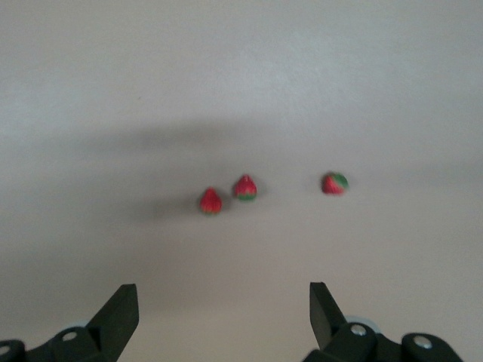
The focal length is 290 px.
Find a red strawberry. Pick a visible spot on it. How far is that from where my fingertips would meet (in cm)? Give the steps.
Where the fingertips would meet: pixel (224, 288), depth ≈ 16.4 cm
Red strawberry: pixel (210, 203), depth ≈ 41.8 cm
Forward = object depth - fingertip depth = 41.8 - 16.4 = 25.4 cm
Right of the fingertips ≈ -3.7 cm
Down from the fingertips ≈ -3.0 cm
Distance = sqrt(forward^2 + right^2 + down^2) = sqrt(25.4^2 + (-3.7)^2 + (-3.0)^2) = 25.8 cm
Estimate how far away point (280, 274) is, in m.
0.466
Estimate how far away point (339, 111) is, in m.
0.402
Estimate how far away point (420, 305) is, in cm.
48.3
